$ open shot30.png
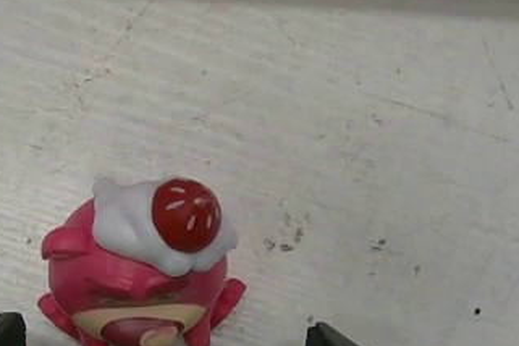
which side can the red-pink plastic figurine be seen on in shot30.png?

left

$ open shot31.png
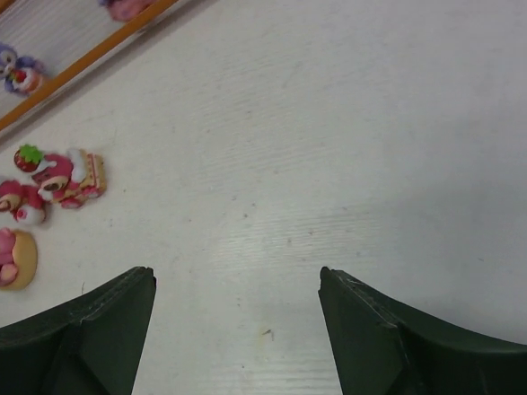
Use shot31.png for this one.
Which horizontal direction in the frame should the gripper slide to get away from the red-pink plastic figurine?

right

